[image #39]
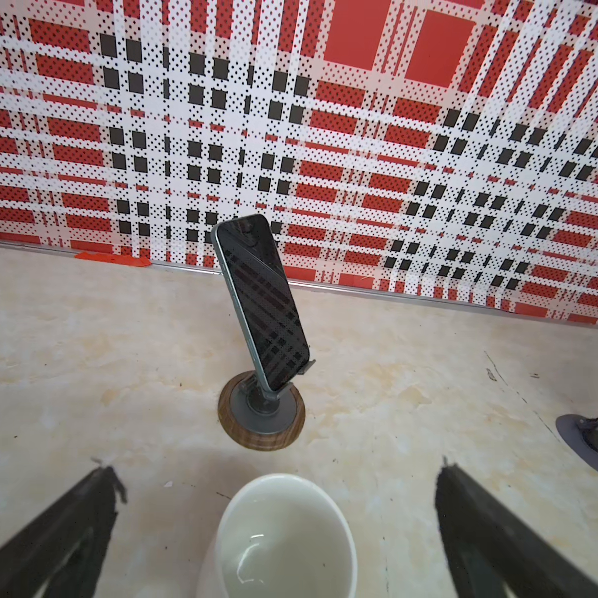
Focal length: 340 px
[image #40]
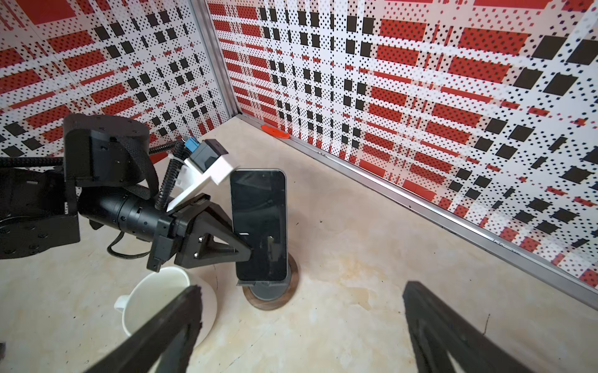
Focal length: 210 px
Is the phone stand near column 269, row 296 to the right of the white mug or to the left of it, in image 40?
Right
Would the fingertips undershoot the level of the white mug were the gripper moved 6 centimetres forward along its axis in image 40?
Yes
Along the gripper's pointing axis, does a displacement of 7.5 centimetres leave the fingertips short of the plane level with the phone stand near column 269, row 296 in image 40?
Yes
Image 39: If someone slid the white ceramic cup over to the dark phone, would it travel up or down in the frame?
Up
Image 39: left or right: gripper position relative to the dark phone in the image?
Right
